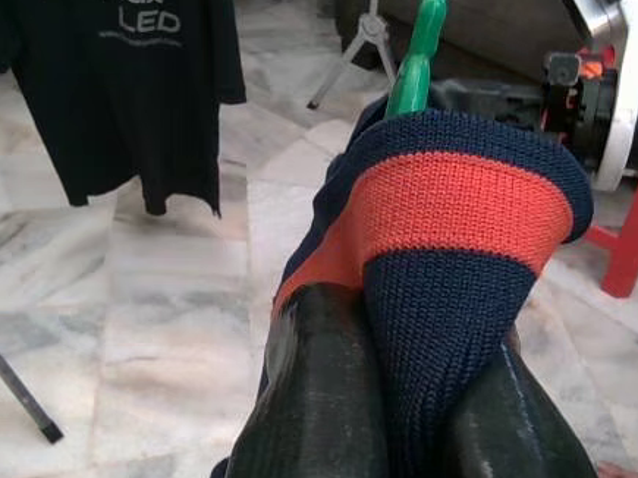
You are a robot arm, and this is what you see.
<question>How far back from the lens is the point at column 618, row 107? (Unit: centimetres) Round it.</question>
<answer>29 cm</answer>
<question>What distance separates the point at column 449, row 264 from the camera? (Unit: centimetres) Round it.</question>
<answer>7 cm</answer>
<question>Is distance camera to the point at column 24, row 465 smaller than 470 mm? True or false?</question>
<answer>false</answer>
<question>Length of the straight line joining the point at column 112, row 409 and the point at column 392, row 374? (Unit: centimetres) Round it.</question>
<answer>104 cm</answer>
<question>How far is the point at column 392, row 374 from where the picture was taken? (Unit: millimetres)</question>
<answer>63 mm</answer>
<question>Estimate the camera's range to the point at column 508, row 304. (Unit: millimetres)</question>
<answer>66 mm</answer>
